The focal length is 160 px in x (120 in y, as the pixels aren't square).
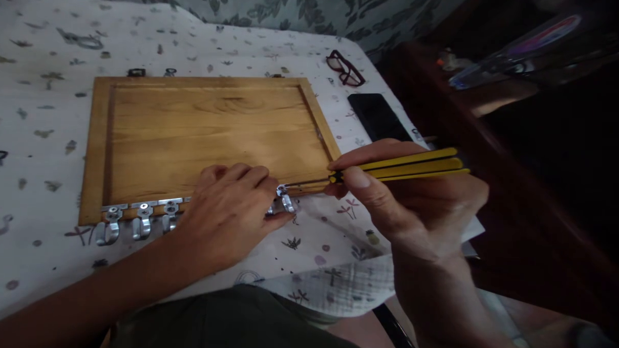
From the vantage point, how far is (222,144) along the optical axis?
20.7 centimetres

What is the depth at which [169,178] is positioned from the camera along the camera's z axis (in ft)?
0.528

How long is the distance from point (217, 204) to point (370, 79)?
50.8 centimetres

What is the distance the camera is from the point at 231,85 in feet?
0.800

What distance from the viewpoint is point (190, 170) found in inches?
6.93

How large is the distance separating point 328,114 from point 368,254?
306mm

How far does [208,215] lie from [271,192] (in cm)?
5.9

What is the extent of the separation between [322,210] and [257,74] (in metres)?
0.345

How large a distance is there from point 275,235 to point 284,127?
0.213 metres

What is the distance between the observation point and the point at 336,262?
0.781ft

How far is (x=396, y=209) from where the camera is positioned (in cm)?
13.2

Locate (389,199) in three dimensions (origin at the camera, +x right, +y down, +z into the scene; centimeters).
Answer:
(4.8, 2.2, 13.0)

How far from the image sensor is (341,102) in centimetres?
35.8

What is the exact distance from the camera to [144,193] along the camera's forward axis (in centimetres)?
14.4

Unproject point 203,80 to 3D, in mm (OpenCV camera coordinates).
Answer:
(-166, -206, 220)

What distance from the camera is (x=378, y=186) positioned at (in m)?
0.127

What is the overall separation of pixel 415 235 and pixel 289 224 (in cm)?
13.1

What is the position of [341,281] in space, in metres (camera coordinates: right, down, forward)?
(0.054, 0.276, 0.363)
